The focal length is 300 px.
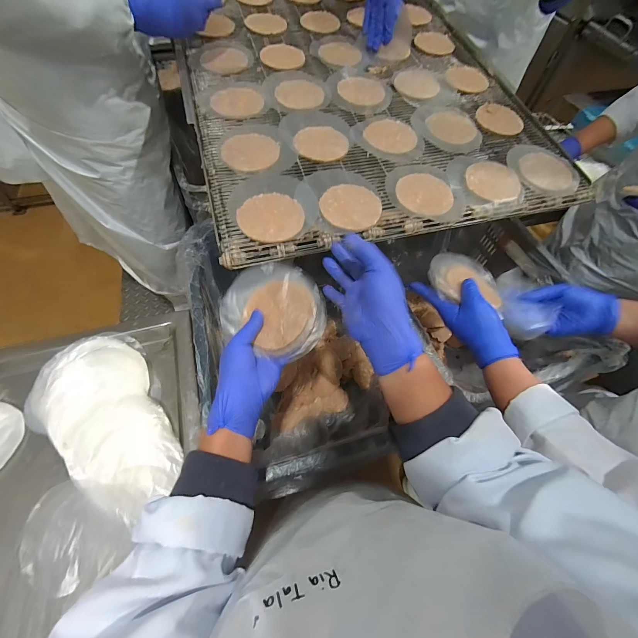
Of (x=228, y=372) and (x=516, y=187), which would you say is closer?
(x=228, y=372)

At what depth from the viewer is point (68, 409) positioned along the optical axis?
1.396ft

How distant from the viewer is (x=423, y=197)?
444 mm

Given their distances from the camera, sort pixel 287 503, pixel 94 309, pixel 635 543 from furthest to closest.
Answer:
1. pixel 94 309
2. pixel 287 503
3. pixel 635 543

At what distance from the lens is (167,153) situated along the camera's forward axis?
719 mm

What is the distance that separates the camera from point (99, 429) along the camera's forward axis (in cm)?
42.3

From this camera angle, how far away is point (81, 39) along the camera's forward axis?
1.431 feet

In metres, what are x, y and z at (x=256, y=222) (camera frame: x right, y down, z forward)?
(-0.083, -0.128, 0.396)

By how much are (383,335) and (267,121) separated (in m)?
0.434

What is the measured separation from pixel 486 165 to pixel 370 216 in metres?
0.233

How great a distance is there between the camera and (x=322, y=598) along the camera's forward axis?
184 mm

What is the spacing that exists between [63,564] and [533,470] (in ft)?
1.779

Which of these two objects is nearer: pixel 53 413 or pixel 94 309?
pixel 53 413

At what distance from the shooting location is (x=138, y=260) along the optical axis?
858mm

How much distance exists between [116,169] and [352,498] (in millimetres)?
746

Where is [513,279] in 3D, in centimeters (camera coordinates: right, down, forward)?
(32.3, -6.6, 49.6)

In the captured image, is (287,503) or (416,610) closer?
(416,610)

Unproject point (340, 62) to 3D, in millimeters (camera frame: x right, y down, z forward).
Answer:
(42, -515, 598)

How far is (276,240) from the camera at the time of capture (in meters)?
0.388

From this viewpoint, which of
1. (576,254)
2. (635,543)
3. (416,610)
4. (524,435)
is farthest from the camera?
(576,254)

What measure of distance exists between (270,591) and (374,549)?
0.076 m

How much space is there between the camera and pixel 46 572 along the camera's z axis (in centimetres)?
36.8

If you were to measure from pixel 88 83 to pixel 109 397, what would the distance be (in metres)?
0.538
